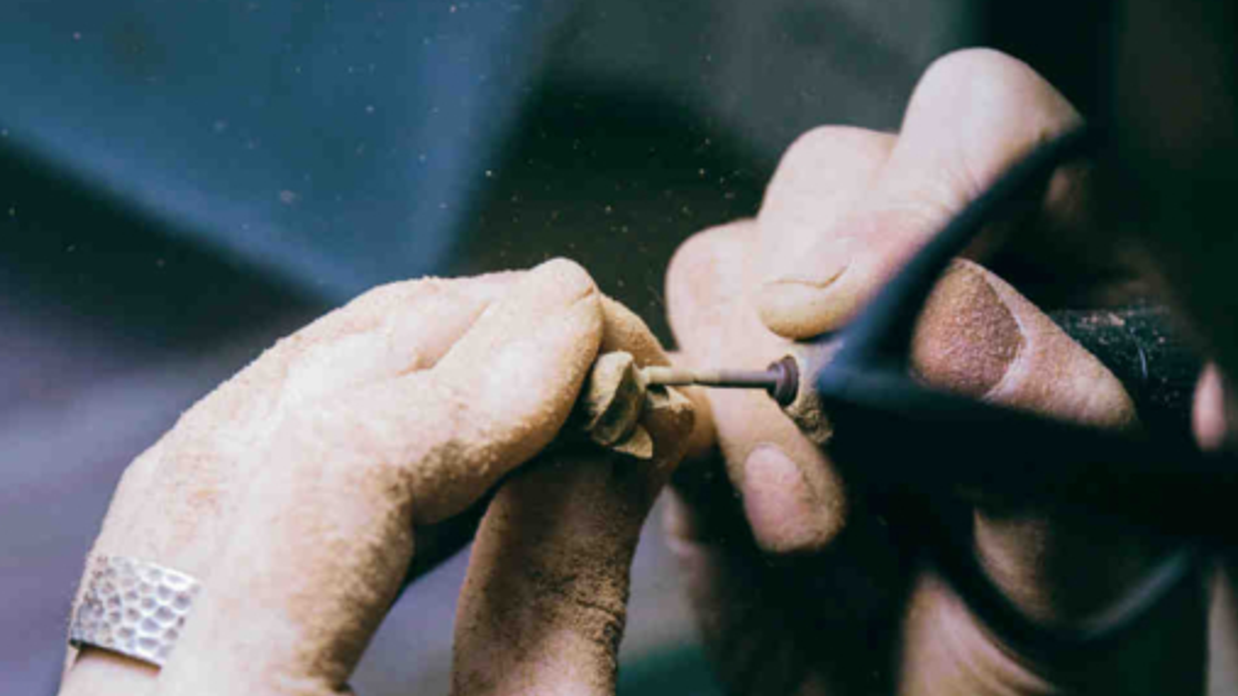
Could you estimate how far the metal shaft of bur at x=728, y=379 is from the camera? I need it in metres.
0.385 m
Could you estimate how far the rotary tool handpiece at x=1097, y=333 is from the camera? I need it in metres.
0.387 m
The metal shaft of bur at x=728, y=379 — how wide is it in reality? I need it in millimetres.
2 mm
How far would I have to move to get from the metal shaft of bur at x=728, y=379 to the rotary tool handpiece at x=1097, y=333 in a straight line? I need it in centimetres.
4.9 cm
